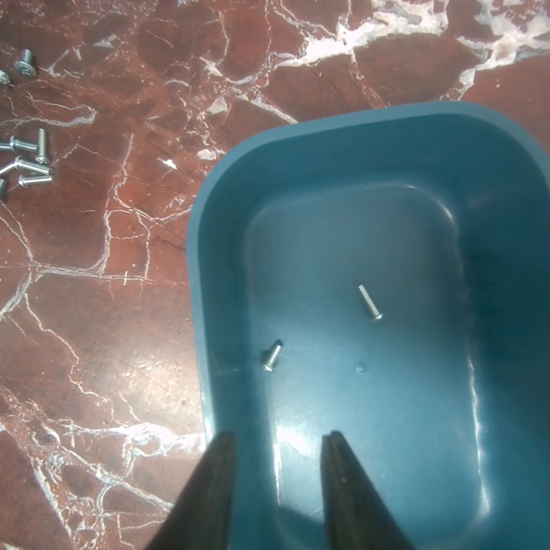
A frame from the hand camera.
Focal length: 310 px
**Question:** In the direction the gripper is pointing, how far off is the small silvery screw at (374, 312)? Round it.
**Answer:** about 10 cm

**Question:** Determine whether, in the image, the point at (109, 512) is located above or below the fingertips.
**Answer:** below

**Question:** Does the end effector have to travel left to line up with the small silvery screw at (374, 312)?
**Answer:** no

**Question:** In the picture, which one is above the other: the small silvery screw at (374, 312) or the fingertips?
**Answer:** the small silvery screw at (374, 312)

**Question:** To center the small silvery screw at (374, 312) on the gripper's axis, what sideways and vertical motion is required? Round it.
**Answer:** right 6 cm, then down 2 cm

